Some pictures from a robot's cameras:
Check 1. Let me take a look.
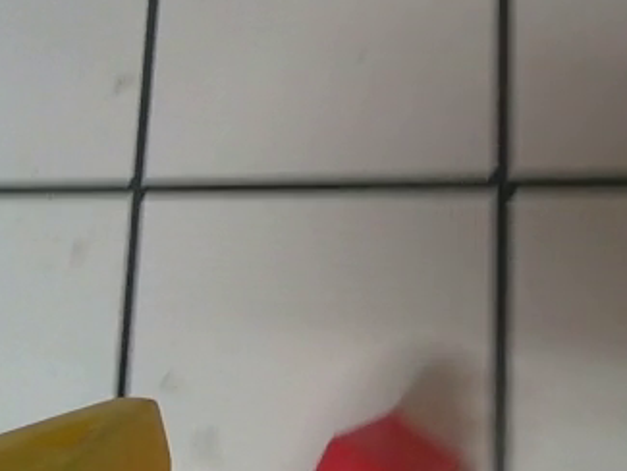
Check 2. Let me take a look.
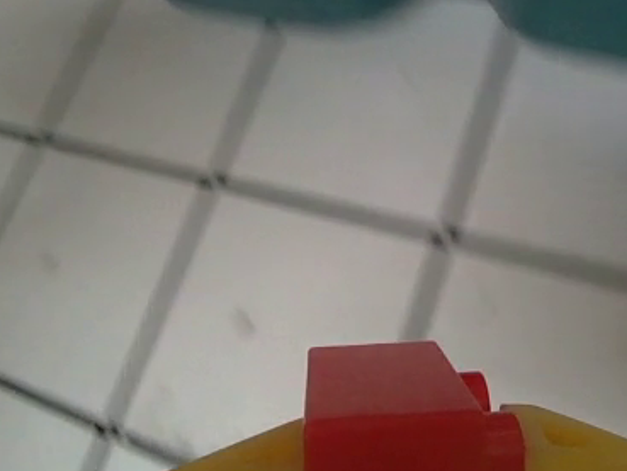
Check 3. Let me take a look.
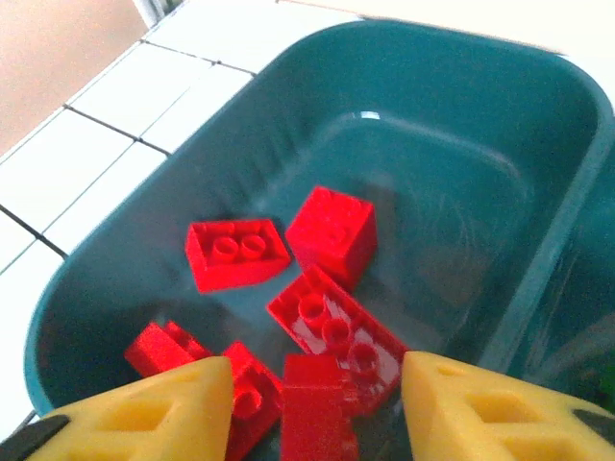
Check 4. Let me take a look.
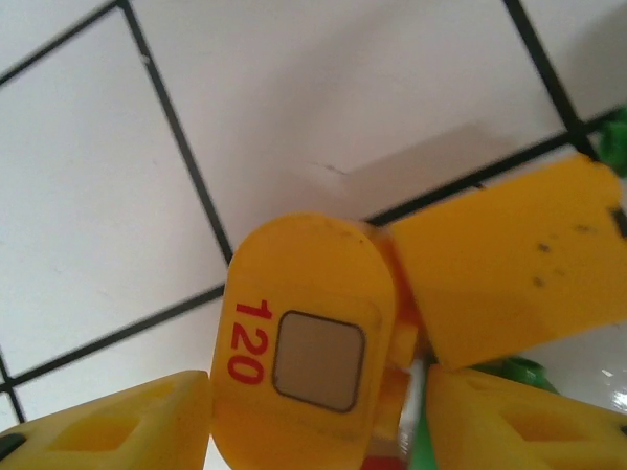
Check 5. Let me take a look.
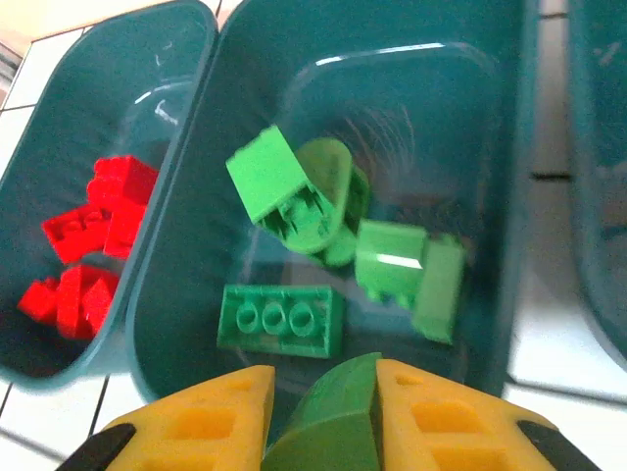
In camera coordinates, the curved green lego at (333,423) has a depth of 8.0 centimetres.
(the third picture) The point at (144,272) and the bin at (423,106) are 18.4 centimetres apart.
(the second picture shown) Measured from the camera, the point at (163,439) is 24.8 centimetres away.
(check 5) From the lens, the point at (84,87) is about 30.4 centimetres away.
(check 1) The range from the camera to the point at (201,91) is 20.5 centimetres.
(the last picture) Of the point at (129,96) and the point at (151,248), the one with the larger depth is the point at (129,96).
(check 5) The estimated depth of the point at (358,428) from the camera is 7.9 centimetres.
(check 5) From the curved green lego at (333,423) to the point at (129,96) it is 33.5 centimetres.
